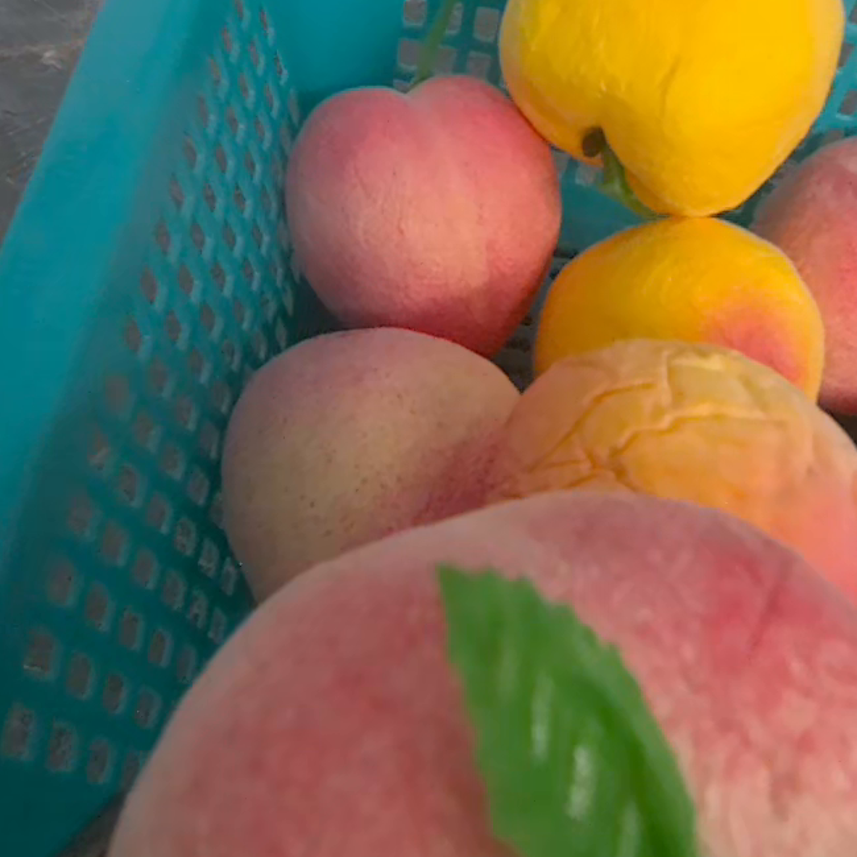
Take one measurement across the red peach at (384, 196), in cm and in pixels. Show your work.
Physical span ≈ 7.0 cm
Edge pixels: (286, 175), (558, 233)
Apparent span = √((558 − 286)² + (233 − 175)²) = 278 px
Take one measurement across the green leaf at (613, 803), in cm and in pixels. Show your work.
Physical span ≈ 1.4 cm
Edge pixels: (510, 847), (681, 775)
Apparent span = √((681 − 510)² + (847 − 775)²) = 186 px
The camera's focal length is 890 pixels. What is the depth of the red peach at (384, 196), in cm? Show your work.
Distance = focal length × physical span / apparent span = 890 × 7.0 / 278 = 22.4 cm
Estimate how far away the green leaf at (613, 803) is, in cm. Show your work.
Distance = focal length × physical span / apparent span = 890 × 1.4 / 186 = 6.7 cm
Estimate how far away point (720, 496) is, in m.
0.14
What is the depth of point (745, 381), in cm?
15.3
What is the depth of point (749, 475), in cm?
13.9
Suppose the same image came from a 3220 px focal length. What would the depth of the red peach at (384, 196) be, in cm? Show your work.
Distance = focal length × physical span / apparent span = 3220 × 7.0 / 278 = 81.1 cm
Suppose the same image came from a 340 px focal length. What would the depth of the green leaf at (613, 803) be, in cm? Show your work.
Distance = focal length × physical span / apparent span = 340 × 1.4 / 186 = 2.6 cm
